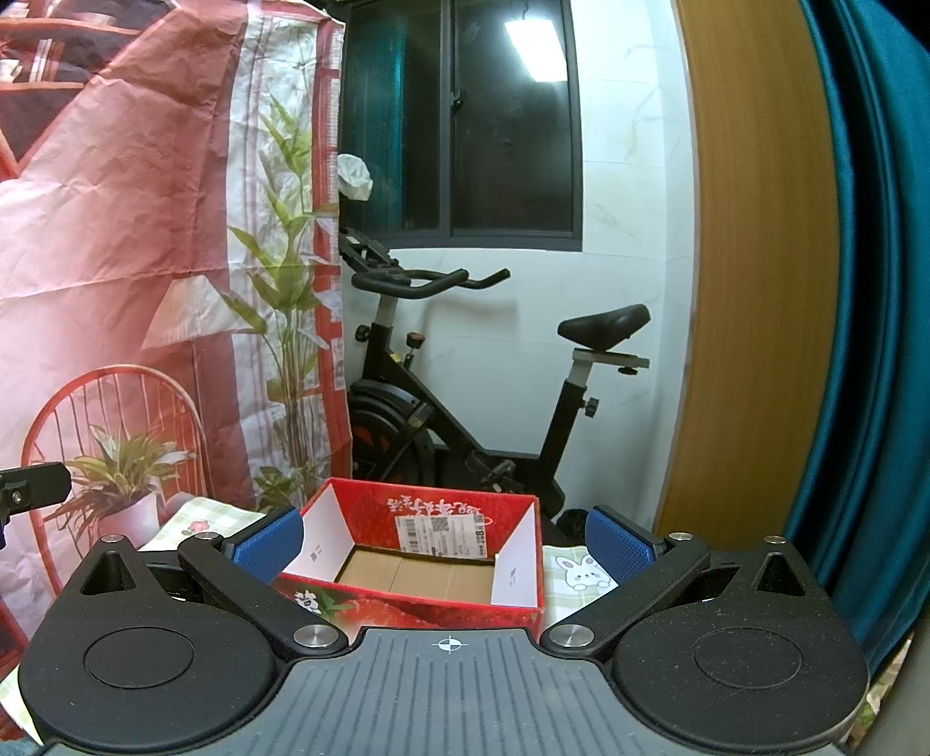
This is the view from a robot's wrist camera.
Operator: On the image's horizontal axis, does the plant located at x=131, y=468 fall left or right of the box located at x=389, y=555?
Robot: left
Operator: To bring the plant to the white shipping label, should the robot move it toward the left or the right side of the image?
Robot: right
